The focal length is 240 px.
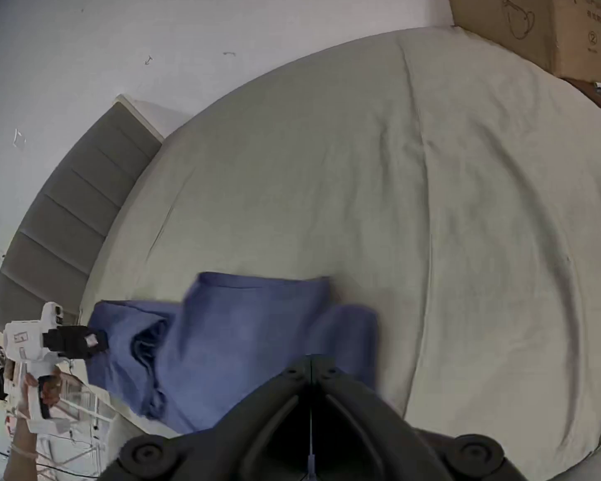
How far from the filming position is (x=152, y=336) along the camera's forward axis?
273 mm

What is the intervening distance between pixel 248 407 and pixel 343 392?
0.104 ft

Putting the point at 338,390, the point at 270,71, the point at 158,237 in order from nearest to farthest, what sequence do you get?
1. the point at 338,390
2. the point at 158,237
3. the point at 270,71

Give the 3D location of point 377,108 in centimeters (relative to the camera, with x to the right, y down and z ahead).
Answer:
(12.2, -21.6, 33.3)

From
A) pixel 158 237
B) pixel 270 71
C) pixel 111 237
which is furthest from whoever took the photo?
pixel 270 71

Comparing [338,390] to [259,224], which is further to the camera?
[259,224]

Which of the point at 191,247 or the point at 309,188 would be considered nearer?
the point at 309,188

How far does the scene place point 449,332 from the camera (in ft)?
0.472

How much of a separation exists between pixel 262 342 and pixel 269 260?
93mm

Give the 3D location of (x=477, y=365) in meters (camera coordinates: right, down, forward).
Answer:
(0.128, 0.087, 0.121)

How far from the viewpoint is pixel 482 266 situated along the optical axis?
0.510 feet

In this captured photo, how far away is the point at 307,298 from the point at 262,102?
1.967 ft

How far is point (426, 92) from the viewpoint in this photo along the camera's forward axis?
12.29 inches

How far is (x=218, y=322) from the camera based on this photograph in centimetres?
23.2

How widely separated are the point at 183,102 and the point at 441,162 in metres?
1.191

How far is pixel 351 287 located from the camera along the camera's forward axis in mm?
199

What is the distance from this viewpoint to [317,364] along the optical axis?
86mm

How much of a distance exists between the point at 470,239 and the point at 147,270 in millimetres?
489

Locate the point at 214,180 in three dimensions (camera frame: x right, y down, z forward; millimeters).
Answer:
(-167, -117, 431)

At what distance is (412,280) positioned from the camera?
0.178 meters

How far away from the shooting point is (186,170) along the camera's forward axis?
555 millimetres

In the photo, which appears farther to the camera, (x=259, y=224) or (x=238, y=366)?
(x=259, y=224)

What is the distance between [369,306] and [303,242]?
10.0cm
